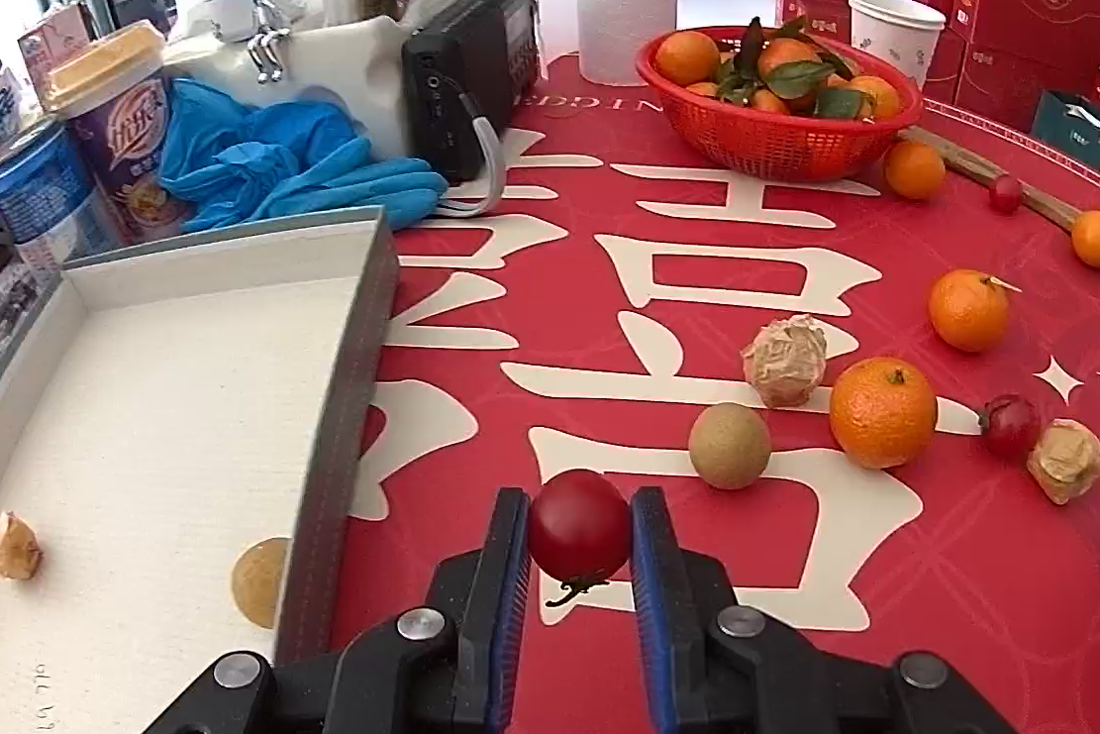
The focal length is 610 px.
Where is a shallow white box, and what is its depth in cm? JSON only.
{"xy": [338, 372], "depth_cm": 18.1}
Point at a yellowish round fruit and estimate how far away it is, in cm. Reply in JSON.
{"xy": [261, 580], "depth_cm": 14.1}
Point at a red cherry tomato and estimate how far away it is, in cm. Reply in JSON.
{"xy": [578, 536], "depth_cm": 10.7}
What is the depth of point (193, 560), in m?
0.167
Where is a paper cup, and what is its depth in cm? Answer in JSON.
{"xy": [895, 38], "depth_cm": 32.2}
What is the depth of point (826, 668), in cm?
6.7
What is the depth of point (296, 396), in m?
0.215
